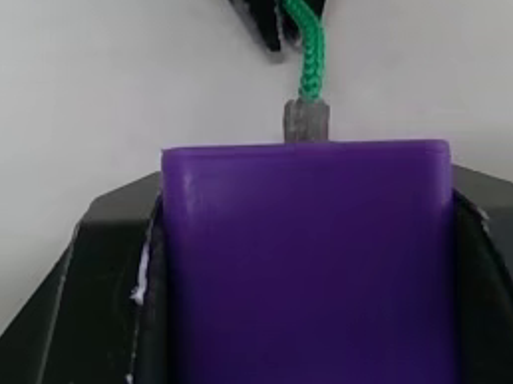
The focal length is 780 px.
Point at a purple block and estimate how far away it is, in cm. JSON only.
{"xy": [313, 327], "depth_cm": 7.7}
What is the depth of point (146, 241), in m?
0.075
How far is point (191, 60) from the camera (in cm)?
10.7
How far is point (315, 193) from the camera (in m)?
0.078
